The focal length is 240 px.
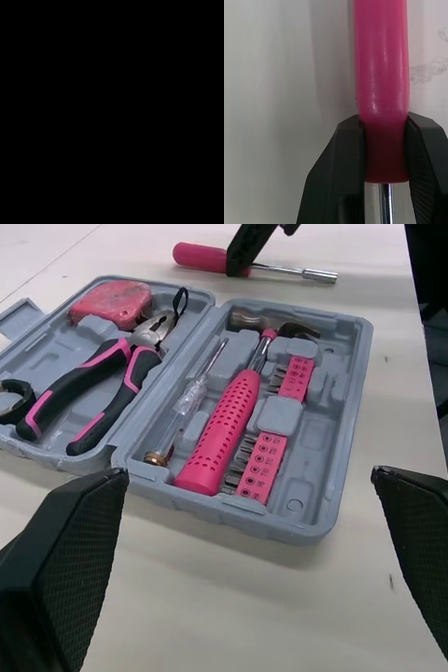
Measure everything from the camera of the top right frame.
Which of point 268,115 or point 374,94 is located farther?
point 268,115

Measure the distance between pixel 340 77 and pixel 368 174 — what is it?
0.041 meters

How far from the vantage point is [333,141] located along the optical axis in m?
0.075

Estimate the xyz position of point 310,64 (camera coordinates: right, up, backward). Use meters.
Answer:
(-0.011, 0.020, -0.102)

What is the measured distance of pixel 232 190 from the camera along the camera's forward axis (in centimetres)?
10.6

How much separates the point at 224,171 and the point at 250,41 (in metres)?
0.056

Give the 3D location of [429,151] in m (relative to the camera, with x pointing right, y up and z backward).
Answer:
(0.026, -0.011, -0.066)

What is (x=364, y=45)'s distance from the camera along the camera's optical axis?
0.084m

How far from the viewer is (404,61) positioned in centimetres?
8.3

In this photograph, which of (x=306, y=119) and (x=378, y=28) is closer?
(x=378, y=28)

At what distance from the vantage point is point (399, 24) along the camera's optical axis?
0.268 ft

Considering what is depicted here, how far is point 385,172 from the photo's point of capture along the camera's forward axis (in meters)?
0.084

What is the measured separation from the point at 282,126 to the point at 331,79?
28mm

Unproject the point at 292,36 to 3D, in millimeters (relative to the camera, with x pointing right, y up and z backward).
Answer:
(-19, 32, -103)

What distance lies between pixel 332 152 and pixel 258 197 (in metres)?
0.052

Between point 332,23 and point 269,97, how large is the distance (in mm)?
41

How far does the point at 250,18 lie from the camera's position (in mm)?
105

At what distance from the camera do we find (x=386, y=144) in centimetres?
8.4

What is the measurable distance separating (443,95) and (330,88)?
4.7cm

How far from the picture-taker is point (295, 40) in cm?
10.3

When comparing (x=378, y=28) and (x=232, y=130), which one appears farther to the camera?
(x=232, y=130)
